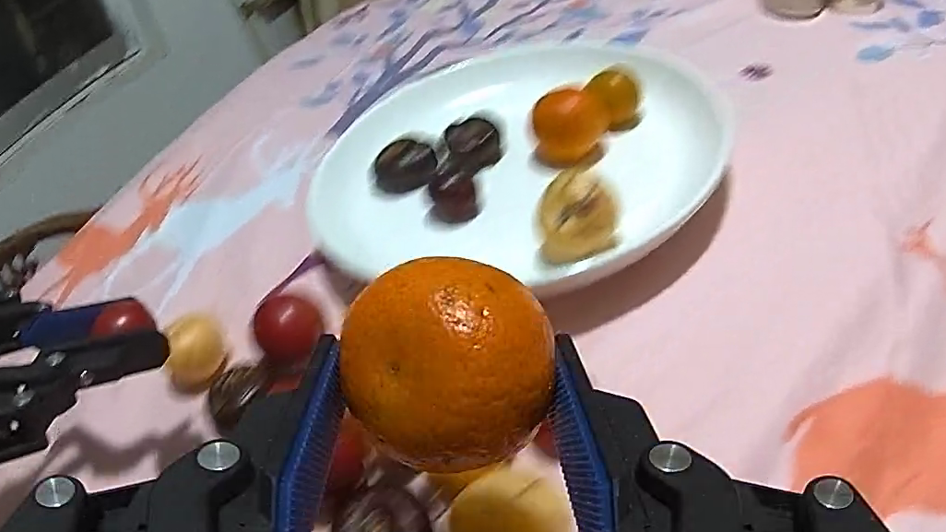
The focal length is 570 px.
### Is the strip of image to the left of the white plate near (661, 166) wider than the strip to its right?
Yes

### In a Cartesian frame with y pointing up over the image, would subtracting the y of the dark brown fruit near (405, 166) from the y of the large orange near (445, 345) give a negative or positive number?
Negative

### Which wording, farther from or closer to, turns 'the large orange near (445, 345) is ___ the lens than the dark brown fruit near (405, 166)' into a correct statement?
Closer to

